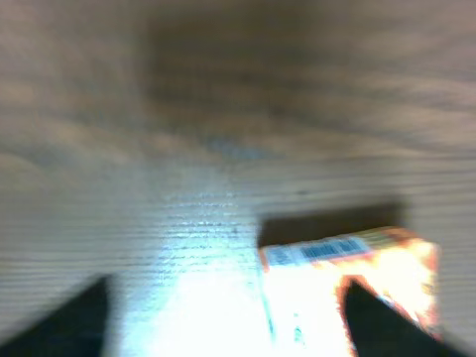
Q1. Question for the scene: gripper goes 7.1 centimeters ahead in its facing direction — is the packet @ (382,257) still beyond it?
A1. no

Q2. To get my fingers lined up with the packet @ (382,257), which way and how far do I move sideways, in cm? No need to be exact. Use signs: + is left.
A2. -7

